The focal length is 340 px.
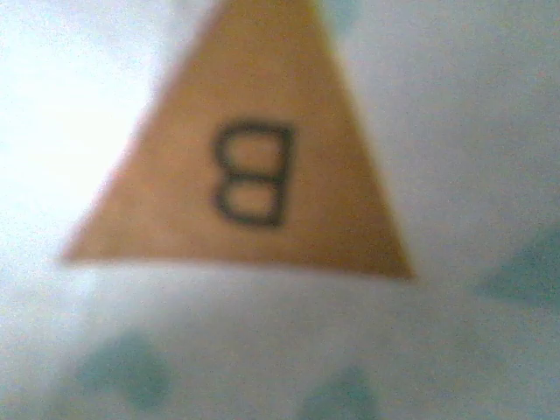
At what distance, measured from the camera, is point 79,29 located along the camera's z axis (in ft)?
0.147

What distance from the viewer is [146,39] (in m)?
0.045

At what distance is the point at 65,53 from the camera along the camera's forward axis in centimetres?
4.5

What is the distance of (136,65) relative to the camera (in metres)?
0.045

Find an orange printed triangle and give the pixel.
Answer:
[249, 175]

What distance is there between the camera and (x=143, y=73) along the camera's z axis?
1.77 inches

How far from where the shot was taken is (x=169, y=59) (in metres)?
0.045

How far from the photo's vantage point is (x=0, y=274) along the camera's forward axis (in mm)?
42
